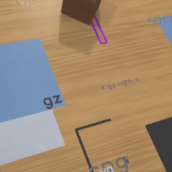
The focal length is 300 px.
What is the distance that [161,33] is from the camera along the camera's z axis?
26.2cm

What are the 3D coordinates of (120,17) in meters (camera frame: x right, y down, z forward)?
(0.030, -0.058, 0.261)

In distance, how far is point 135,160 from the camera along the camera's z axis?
0.201 meters

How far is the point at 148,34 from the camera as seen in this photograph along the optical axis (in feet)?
0.846

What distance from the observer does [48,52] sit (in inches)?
9.00

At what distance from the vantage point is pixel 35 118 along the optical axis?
0.201 metres

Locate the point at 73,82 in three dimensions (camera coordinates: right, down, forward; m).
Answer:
(-0.009, -0.003, 0.221)

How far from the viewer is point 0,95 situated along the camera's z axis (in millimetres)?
204

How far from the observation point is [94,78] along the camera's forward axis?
0.226 m

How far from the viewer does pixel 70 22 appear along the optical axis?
9.71 inches

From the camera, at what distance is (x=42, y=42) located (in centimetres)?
23.2

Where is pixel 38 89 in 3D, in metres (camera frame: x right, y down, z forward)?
(-0.033, 0.003, 0.212)
